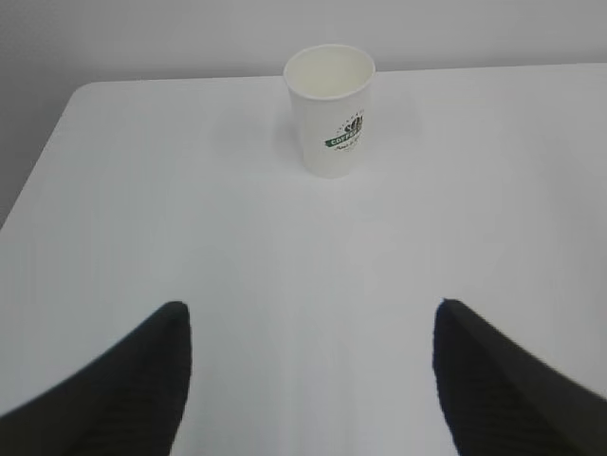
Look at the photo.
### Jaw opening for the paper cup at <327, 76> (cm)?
7.1 cm

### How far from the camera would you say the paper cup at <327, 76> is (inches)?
19.2 in

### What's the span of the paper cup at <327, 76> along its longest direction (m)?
0.130 m

